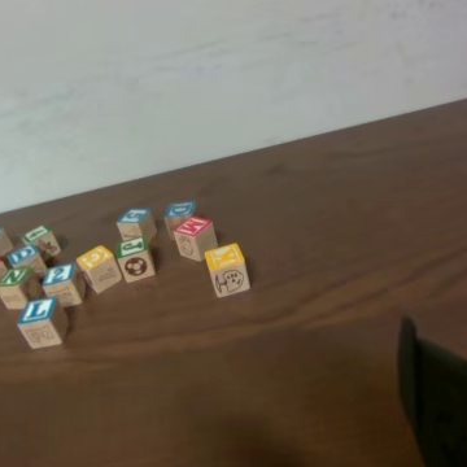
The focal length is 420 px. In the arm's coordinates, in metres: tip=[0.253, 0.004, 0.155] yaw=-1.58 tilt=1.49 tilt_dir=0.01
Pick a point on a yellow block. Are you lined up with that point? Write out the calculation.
Yellow block: at (225, 257)
Spot straight below the gripper: below the image
Gap right in the image: about 0.009 m
Gap up in the image: about 0.237 m
Image right, in the arm's axes = (cos(yaw), sin(yaw)) = (cos(-1.58), sin(-1.58)) = (-0.009, -1.000)
Image up, in the arm's axes = (-sin(yaw), cos(yaw)) = (1.000, -0.009)
Move = gap right * image right + gap up * image up = 0.009 * (-0.009, -1.000) + 0.237 * (1.000, -0.009) = (0.237, -0.011) m
Target = tip + move = (0.253, 0.004) + (0.237, -0.011) = (0.490, -0.007) m
Length of the move = sqrt(0.237^2 + (-0.011)^2) = 0.237 m
Lined up (within 0.02 m)? 0.237 >= 0.02, so no
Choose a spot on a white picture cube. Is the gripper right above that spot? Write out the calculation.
White picture cube: at (43, 322)
Spot straight below the gripper: below the image
Gap right in the image: about -0.150 m
Gap up in the image: about 0.204 m
Image right, in the arm's axes = (cos(yaw), sin(yaw)) = (cos(-1.58), sin(-1.58)) = (-0.009, -1.000)
Image up, in the arm's axes = (-sin(yaw), cos(yaw)) = (1.000, -0.009)
Move = gap right * image right + gap up * image up = -0.150 * (-0.009, -1.000) + 0.204 * (1.000, -0.009) = (0.205, 0.148) m
Target = tip + move = (0.253, 0.004) + (0.205, 0.148) = (0.458, 0.152) m
Length of the move = sqrt(0.205^2 + 0.148^2) = 0.253 m
Lined up (within 0.02 m)? 0.253 >= 0.02, so no
